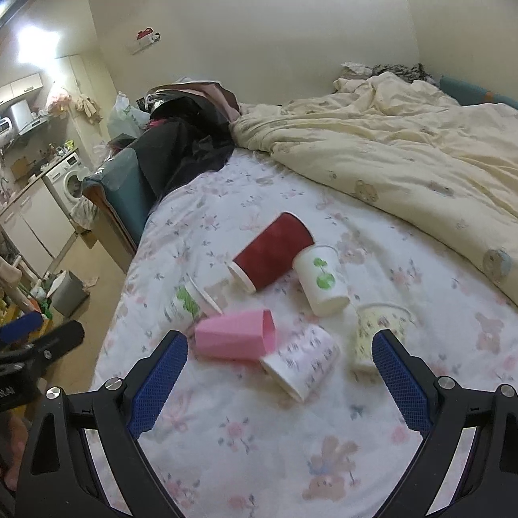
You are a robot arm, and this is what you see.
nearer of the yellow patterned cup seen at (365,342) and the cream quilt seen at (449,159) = The yellow patterned cup.
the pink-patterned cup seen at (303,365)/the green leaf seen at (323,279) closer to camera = The pink-patterned cup.
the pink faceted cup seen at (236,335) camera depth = 283 mm.
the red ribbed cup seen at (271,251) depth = 371 mm.
